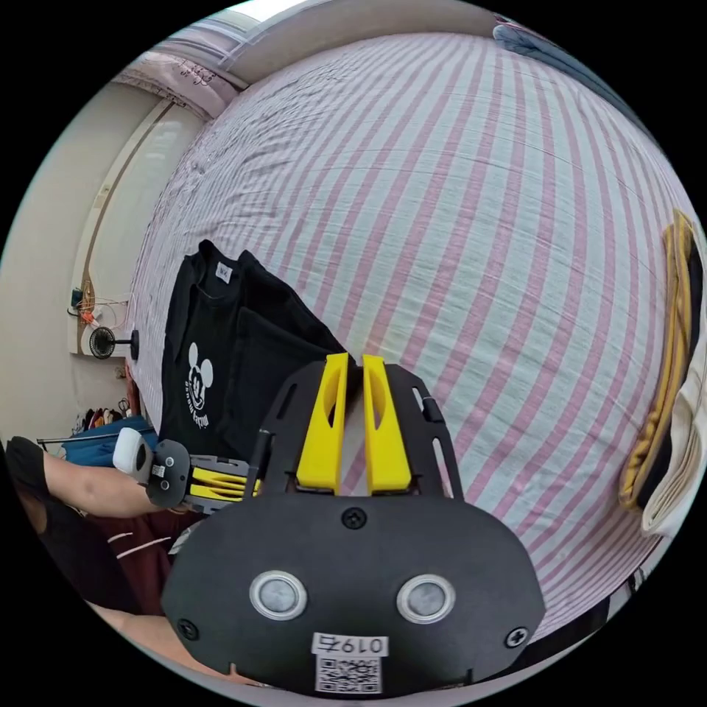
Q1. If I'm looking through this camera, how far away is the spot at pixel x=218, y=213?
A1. 386 millimetres

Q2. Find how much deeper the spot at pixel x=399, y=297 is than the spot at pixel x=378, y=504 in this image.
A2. 150 millimetres

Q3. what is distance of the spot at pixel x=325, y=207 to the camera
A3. 233 millimetres

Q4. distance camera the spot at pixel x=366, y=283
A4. 214 millimetres

